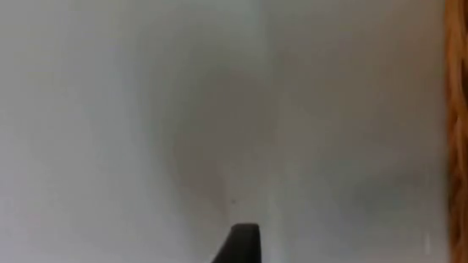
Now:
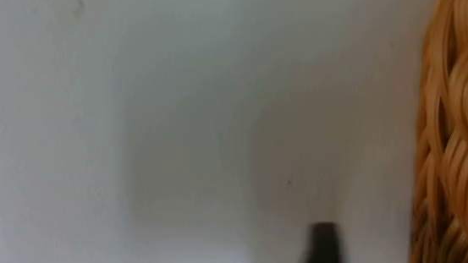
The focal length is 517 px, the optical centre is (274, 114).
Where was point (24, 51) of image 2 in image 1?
out of view
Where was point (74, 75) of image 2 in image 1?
out of view
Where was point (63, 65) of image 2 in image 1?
out of view
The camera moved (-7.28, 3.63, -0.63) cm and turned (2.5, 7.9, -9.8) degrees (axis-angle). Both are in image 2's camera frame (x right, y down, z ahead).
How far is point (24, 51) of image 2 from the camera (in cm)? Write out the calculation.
Match in image 1: out of view, so can't triangulate
Estimated depth ≈ 11.3 cm
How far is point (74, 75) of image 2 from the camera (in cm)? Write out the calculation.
Match in image 1: out of view, so can't triangulate
Estimated depth ≈ 11.7 cm
